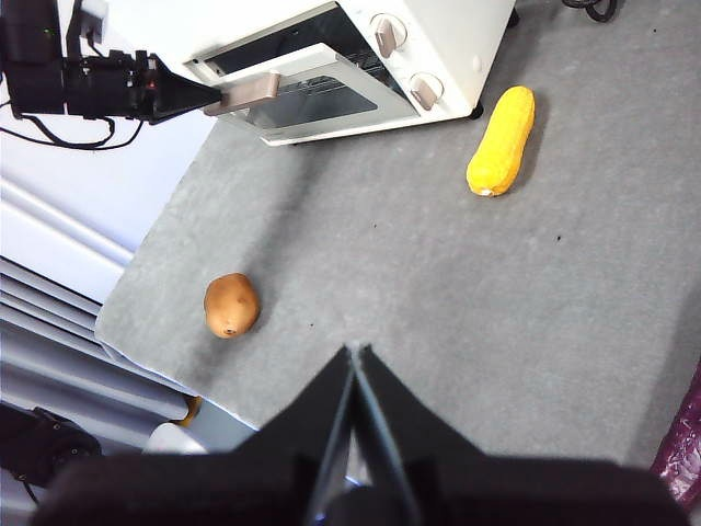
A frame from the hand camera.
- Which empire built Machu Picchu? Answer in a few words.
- The Inca Empire
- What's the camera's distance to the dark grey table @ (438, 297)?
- 47 centimeters
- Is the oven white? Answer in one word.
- Yes
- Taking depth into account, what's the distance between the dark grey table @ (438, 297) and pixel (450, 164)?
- 16 centimeters
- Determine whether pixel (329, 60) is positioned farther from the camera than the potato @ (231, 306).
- No
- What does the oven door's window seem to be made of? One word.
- Glass
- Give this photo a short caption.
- Robot arm at a toaster oven
